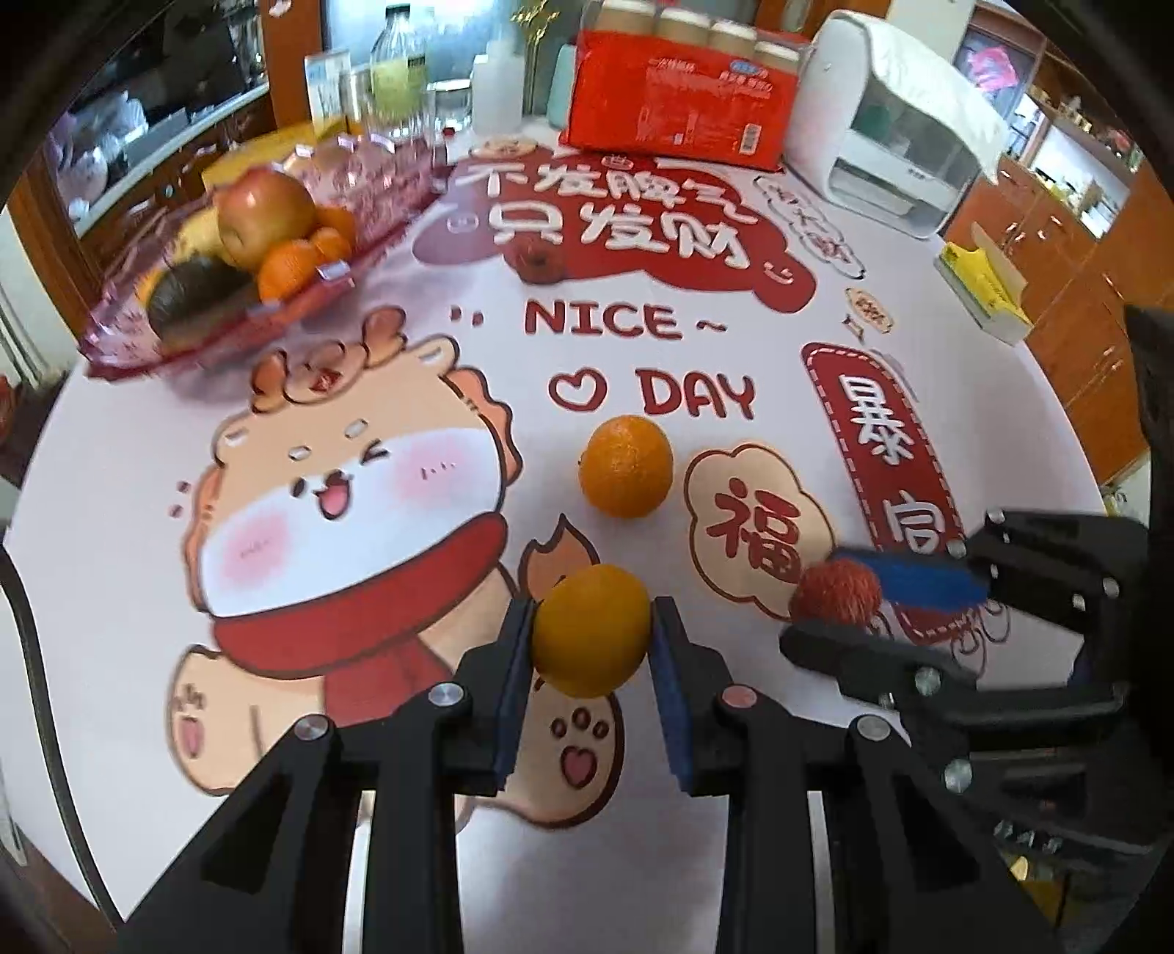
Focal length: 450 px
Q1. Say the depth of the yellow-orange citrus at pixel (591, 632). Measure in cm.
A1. 10.5 centimetres

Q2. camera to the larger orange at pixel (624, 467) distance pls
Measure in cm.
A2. 16.9 centimetres

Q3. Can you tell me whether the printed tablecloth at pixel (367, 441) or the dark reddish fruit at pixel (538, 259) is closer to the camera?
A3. the printed tablecloth

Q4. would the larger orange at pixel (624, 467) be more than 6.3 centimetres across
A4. no

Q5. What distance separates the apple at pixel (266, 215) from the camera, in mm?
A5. 169 millimetres

